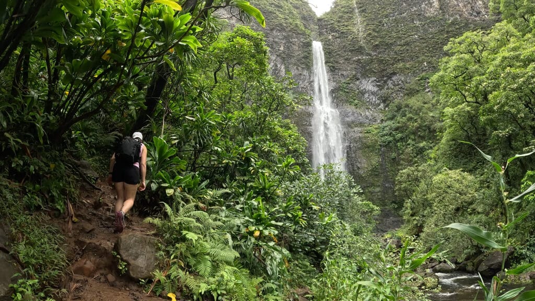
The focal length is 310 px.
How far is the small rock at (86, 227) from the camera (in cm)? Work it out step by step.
Edge pixels: (78, 222), (92, 231)
Physical span: about 20.0 cm
Span in pixels = sqrt((92 - 78)^2 + (231 - 222)^2) = 17 px
Distance from the camera = focal length * physical span / span in pixels = 310 * 20.0 / 17 = 364.7 cm
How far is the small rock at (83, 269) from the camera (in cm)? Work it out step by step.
Edge pixels: (72, 267), (95, 267)
Physical span: about 24.4 cm
Span in pixels = 95 - 72 = 23 px
Distance from the camera = focal length * physical span / span in pixels = 310 * 24.4 / 23 = 328.9 cm
